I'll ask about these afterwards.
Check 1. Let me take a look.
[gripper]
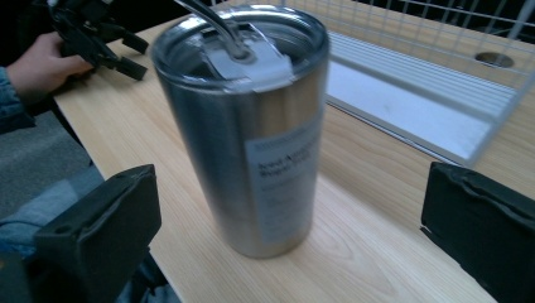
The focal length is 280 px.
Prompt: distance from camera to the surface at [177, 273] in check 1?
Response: Looks like 8.6 inches.

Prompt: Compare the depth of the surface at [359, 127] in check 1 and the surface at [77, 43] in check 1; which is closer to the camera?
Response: Should be the surface at [359, 127] in check 1.

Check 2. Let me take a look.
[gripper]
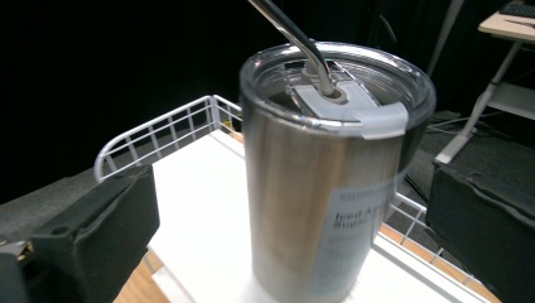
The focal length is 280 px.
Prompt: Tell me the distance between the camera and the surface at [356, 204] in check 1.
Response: It's 9.9 inches away.

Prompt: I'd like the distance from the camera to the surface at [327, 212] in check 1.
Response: Maybe 9.7 inches.

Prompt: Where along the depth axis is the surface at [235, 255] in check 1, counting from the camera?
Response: The camera is 8.9 inches from the surface at [235, 255] in check 1.

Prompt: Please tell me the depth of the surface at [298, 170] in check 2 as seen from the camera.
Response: Looks like 4.4 inches.

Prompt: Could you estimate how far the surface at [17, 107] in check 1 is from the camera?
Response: Roughly 15.0 inches from the viewpoint.

